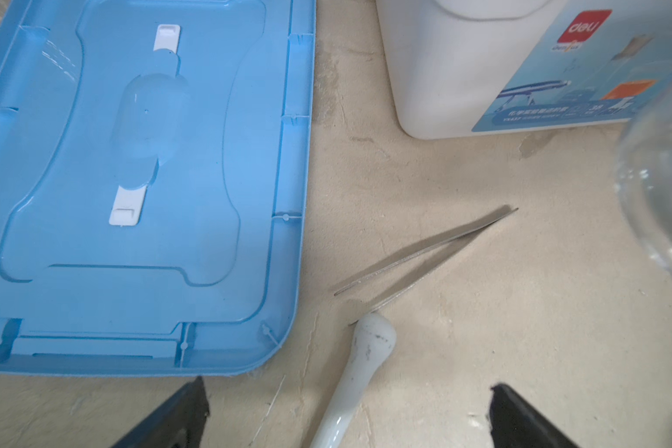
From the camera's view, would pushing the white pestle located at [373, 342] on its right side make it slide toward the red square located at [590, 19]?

no

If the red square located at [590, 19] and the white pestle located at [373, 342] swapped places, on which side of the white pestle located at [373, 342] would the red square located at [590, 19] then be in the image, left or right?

left

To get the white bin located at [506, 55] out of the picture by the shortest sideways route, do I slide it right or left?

right

